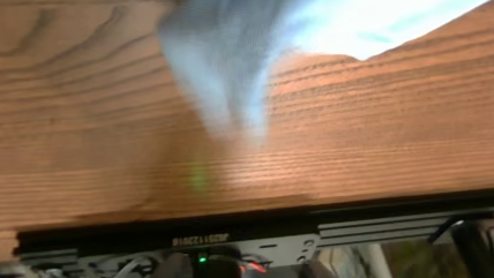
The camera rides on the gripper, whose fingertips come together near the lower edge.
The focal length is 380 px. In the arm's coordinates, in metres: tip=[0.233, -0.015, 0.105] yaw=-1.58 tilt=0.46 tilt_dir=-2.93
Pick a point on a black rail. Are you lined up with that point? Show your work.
Black rail: pixel (224, 237)
Going straight down, the gripper lands at: (217, 11)
Error right in the picture ≈ -0.007 m
Error up in the picture ≈ -0.194 m
Picture right, in the arm's axes = (cos(yaw), sin(yaw)) = (cos(-1.58), sin(-1.58)) = (-0.009, -1.000)
Picture up, in the arm's axes = (-sin(yaw), cos(yaw)) = (1.000, -0.009)
Move = error right × picture right + error up × picture up = -0.007 × (-0.009, -1.000) + (-0.194) × (1.000, -0.009) = (-0.194, 0.009) m
Goal = tip + move = (0.233, -0.015) + (-0.194, 0.009) = (0.039, -0.006) m
Length of the move = √((-0.194)² + 0.009²) = 0.194 m
Lined up (within 0.02 m)? 0.194 ≥ 0.02, so no
